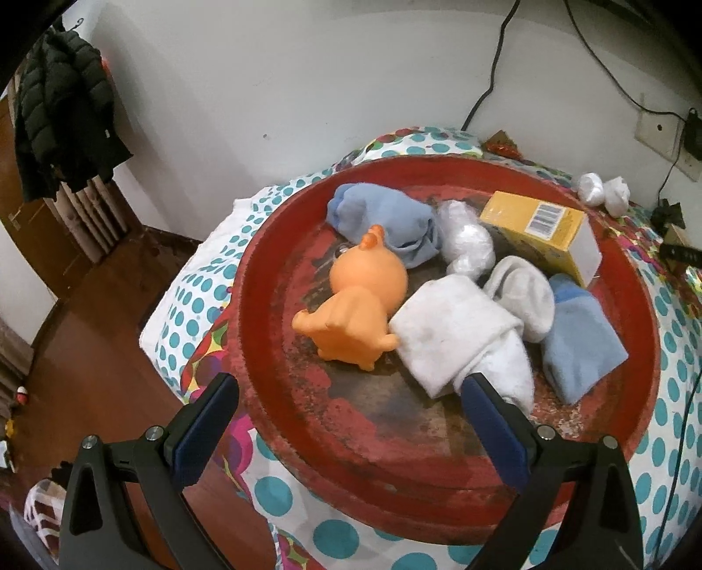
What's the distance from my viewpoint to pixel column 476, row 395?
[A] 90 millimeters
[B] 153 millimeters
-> A
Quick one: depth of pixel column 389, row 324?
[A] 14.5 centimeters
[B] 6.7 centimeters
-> A
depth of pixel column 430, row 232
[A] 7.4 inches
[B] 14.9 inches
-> A
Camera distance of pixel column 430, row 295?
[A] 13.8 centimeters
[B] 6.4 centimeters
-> A
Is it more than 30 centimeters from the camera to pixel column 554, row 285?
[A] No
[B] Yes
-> A
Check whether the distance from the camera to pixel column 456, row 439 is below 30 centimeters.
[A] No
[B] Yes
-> B
